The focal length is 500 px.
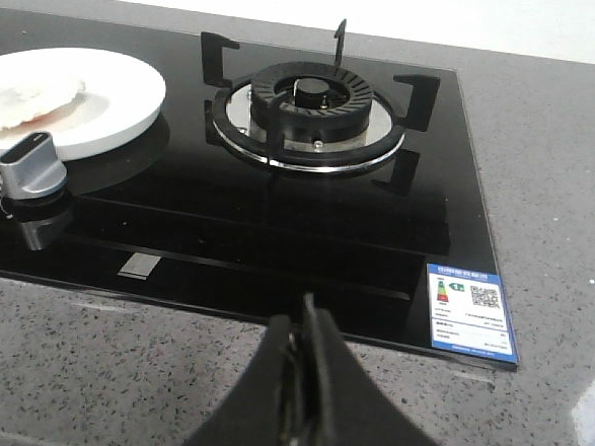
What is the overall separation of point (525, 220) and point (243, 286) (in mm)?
224

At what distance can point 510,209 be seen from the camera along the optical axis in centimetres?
39.1

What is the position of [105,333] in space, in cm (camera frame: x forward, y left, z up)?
(26.8, 10.2, -5.9)

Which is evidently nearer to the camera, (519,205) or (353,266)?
(353,266)

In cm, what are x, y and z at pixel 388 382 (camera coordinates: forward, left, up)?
(26.2, -4.7, -8.3)

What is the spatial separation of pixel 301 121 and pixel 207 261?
0.503 ft

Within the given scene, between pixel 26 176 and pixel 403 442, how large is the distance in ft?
1.039

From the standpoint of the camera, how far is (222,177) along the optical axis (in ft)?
1.244

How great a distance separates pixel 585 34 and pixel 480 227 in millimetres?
437

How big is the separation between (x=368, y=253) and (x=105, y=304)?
0.534 feet

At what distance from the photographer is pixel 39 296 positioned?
28.1cm

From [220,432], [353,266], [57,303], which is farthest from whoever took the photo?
[353,266]

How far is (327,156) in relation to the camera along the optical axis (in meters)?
0.393

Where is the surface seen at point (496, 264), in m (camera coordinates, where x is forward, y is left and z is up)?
(0.331, -0.130, -0.027)

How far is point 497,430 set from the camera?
0.248 metres

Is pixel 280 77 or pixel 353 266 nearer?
pixel 353 266

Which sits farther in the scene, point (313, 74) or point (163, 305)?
point (313, 74)

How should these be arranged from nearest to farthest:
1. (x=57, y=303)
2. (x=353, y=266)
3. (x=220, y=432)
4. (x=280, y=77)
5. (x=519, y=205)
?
(x=220, y=432), (x=57, y=303), (x=353, y=266), (x=519, y=205), (x=280, y=77)

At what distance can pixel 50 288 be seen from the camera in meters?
0.286

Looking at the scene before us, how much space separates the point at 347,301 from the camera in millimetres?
294

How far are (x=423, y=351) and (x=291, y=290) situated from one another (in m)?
0.081

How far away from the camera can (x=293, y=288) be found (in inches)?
11.75

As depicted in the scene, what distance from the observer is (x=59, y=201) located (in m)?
0.340
